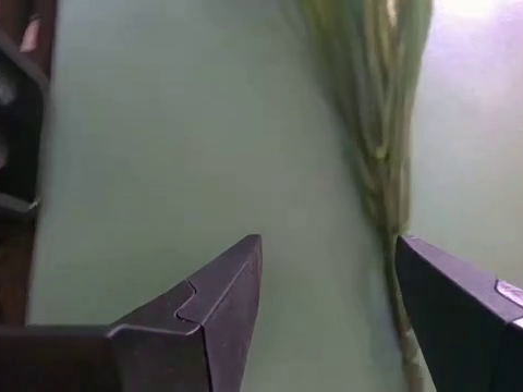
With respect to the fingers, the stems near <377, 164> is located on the right.
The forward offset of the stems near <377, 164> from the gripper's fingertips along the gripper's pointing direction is 3.5 cm.
